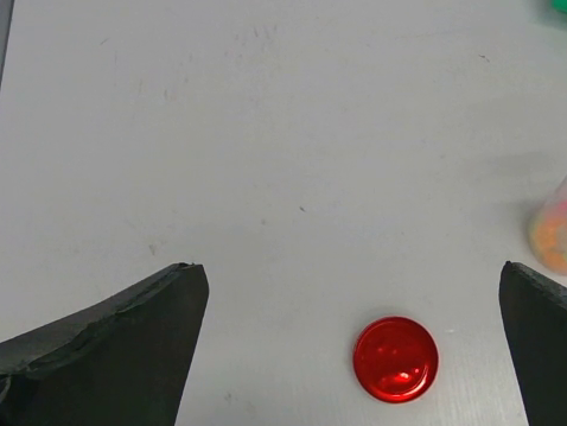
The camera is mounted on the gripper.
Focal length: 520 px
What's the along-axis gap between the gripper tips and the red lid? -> 9.0 centimetres.
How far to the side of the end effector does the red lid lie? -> 3.2 centimetres right.
